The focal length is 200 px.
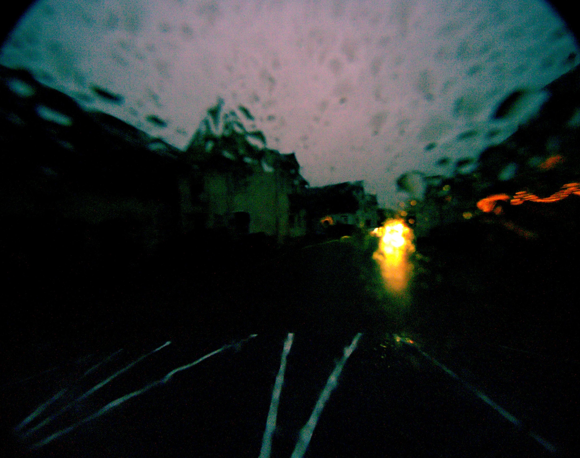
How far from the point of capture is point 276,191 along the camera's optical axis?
14645mm

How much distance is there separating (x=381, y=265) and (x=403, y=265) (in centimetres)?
100

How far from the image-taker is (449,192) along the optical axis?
54.5 feet

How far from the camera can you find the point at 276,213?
14.7 metres

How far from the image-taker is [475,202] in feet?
49.6

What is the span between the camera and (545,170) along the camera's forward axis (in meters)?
8.82

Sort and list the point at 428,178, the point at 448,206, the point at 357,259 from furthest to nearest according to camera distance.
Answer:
the point at 428,178, the point at 448,206, the point at 357,259

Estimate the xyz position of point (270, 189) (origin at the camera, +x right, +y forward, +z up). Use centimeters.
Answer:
(-147, 1454, 299)

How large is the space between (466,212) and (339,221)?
74.2ft

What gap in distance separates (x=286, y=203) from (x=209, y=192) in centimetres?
615

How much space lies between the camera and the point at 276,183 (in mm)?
14892

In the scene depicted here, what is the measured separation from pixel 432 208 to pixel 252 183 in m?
14.4

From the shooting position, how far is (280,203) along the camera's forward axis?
1553 centimetres

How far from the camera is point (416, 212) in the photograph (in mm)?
17054

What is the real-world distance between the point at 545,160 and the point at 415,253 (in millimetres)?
6718

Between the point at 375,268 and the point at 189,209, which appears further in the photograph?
the point at 189,209

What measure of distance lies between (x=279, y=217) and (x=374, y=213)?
51337 millimetres

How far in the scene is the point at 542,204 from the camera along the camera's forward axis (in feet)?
29.1

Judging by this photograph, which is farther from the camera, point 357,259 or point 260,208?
point 260,208

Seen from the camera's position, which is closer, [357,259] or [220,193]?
[357,259]

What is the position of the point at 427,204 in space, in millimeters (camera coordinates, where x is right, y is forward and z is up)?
(11088, 16596, 2155)

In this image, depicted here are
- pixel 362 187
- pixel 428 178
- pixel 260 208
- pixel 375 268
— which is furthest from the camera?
pixel 362 187

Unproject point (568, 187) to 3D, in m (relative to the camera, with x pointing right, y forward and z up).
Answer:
(7.94, 5.84, 1.27)
